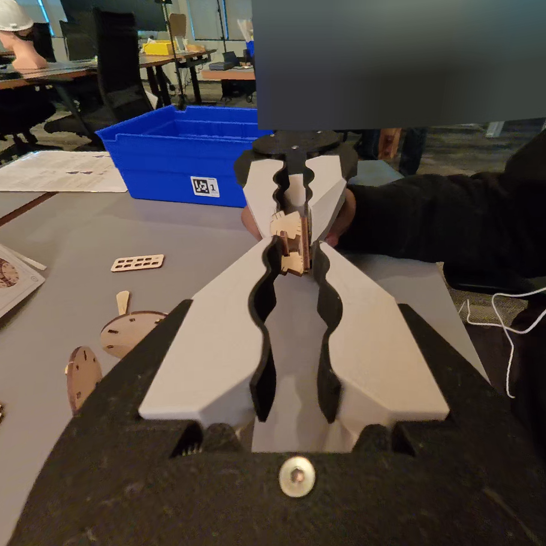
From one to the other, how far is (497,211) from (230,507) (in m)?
0.388

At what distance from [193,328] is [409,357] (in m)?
0.058

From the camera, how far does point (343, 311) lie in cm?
9.0

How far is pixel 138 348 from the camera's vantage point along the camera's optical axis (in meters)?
0.082

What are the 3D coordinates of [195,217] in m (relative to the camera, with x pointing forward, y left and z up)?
(0.453, 0.110, 0.080)

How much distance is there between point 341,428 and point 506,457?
0.168m

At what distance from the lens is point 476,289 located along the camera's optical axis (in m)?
0.369

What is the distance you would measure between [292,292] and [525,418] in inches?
9.45

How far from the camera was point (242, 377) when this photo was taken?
0.235ft

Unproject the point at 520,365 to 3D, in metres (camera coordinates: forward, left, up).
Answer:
(0.291, -0.259, -0.097)

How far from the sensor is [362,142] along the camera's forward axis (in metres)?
2.154

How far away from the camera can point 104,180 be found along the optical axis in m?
0.572

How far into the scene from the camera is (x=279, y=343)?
0.870 feet

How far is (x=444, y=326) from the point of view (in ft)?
0.875

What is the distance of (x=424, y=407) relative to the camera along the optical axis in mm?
62

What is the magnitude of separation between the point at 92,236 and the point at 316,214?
0.368m

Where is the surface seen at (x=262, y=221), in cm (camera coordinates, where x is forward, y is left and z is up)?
(16.8, 0.5, 2.9)

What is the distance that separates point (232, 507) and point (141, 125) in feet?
1.942
